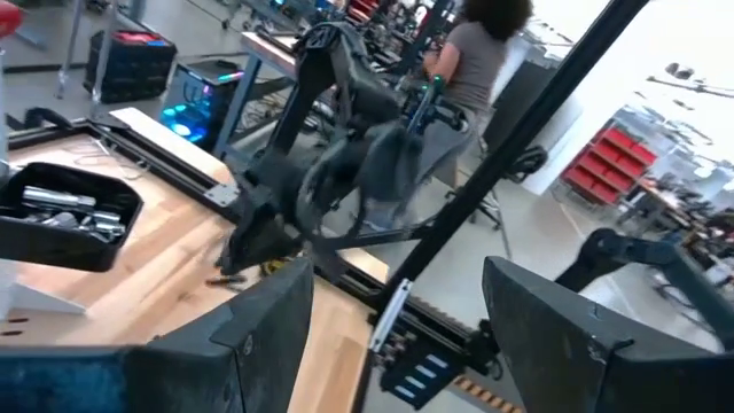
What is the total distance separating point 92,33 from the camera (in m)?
2.693

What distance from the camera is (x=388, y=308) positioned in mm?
742

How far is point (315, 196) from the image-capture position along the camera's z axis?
14.87 inches

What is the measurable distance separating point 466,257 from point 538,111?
261.4 centimetres

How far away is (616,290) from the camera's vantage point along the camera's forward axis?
13.262 ft

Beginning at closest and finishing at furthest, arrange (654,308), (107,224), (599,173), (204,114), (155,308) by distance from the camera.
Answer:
(107,224), (155,308), (204,114), (654,308), (599,173)

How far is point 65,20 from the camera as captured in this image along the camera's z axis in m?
2.690

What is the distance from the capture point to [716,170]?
178.96 inches

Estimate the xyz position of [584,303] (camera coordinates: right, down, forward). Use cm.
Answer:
(4.4, 1.9, 7.5)

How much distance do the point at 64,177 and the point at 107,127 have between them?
0.475 meters

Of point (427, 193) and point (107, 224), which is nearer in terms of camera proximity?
point (107, 224)

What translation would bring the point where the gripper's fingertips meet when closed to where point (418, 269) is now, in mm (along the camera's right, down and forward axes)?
(86, 99, 629)

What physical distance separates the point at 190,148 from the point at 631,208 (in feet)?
19.527

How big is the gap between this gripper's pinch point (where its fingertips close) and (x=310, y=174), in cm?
27.9

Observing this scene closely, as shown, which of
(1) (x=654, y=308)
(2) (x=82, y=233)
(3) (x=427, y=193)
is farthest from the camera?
(1) (x=654, y=308)

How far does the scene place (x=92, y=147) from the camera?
0.729 meters

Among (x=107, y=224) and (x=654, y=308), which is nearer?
(x=107, y=224)

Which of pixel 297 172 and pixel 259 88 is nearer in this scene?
pixel 297 172

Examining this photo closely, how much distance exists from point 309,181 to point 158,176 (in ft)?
1.832

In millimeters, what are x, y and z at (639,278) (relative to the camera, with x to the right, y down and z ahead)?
(3617, 922, 4923)

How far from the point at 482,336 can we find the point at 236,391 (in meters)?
0.827

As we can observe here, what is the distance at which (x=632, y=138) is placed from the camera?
15.877ft

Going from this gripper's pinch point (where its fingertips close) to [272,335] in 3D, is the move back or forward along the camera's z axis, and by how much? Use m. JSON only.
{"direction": "back", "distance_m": 0.038}

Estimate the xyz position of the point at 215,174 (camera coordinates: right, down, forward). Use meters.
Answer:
(-0.357, -0.080, 0.856)

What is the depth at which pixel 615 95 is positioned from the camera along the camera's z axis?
452.4 cm

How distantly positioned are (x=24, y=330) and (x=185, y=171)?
0.434m

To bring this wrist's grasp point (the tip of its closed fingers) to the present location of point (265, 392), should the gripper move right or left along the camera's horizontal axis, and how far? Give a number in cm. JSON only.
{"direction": "left", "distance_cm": 3.0}
